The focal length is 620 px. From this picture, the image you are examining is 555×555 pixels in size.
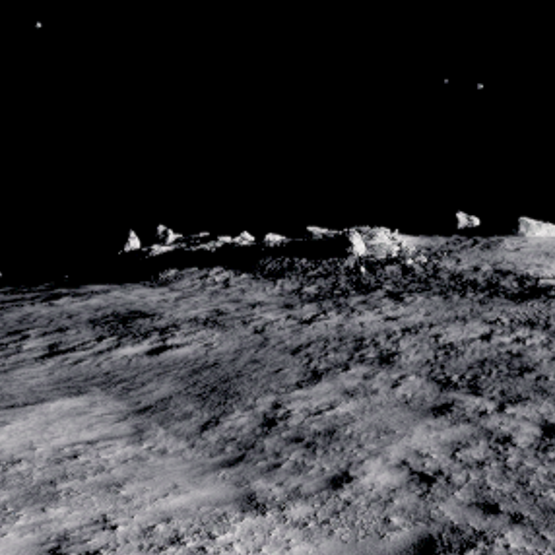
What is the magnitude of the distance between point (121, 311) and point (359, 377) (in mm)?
18295

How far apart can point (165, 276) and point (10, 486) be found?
40643mm

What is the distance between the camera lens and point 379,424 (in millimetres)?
10133

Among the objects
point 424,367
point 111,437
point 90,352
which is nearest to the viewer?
point 111,437

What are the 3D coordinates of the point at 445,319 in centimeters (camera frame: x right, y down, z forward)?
(578, 145, 2076)

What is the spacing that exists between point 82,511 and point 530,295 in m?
23.1

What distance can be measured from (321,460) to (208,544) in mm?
2996

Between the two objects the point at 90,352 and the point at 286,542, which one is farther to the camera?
the point at 90,352

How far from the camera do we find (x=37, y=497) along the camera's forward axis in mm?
7454

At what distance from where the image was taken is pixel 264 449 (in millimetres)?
9405

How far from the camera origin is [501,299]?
82.8ft

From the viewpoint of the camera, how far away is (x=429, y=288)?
31436 millimetres

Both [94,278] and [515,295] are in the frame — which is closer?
[515,295]

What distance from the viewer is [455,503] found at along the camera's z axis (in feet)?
20.8

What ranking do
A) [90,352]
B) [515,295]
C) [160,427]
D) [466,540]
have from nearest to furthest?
[466,540], [160,427], [90,352], [515,295]

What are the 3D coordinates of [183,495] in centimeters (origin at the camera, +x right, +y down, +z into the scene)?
(-106, 256, 730)

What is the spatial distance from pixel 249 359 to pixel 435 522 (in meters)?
10.9

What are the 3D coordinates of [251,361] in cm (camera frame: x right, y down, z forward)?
(-59, 223, 1621)

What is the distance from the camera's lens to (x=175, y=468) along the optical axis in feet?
28.3

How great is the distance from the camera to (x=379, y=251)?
153ft

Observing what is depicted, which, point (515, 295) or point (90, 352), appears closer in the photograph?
point (90, 352)

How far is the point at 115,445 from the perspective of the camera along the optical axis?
398 inches

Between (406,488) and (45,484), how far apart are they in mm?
4399
